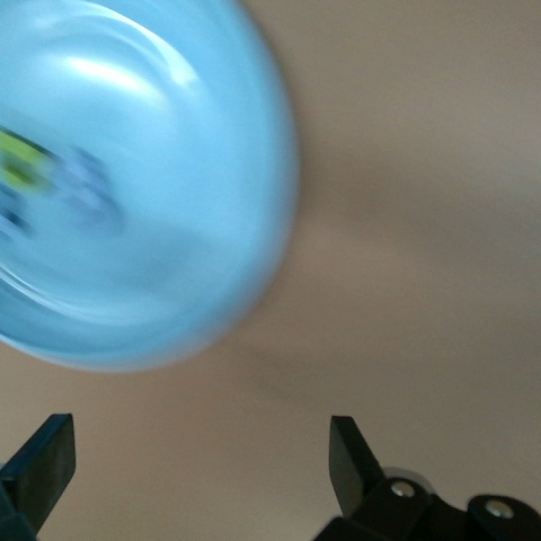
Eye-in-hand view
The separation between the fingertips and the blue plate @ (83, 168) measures 13.7 centimeters.
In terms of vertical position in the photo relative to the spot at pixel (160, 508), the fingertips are further up.
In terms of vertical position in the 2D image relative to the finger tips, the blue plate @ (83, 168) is further up.
